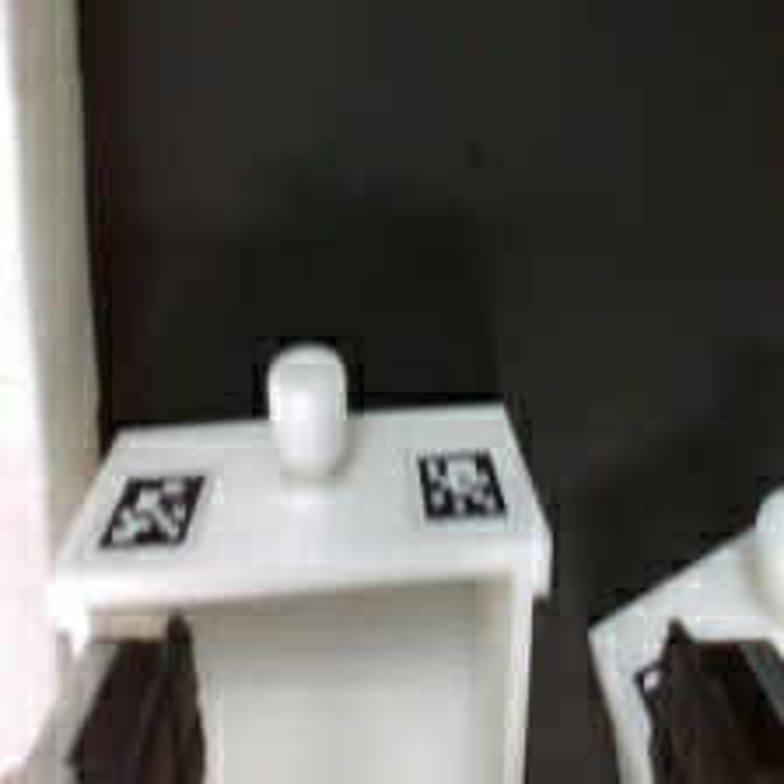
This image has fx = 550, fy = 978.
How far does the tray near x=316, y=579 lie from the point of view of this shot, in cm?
12.6 cm
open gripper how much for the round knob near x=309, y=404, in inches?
0.7 in
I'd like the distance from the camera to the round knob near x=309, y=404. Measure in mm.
133 mm
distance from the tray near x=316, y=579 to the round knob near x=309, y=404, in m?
0.023 m
